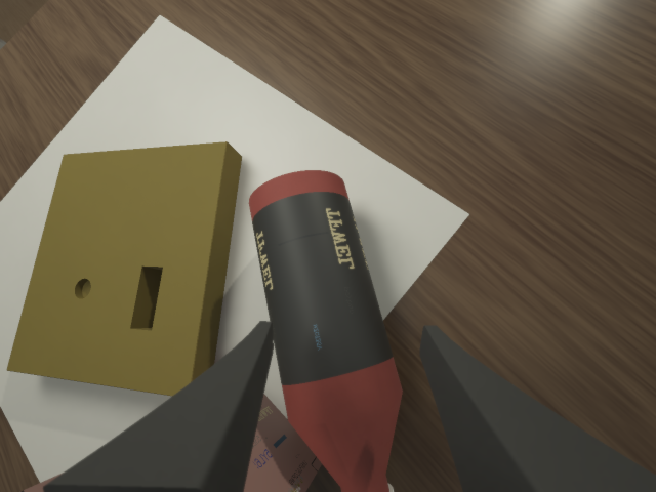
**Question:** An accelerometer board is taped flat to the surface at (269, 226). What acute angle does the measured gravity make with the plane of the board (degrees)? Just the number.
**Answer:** 66

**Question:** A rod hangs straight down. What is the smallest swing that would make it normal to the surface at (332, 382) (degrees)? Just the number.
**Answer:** 8

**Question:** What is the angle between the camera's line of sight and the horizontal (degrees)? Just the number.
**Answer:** 71

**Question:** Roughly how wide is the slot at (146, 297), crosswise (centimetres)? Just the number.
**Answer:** 2

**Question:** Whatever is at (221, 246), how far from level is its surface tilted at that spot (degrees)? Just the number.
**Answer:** 90

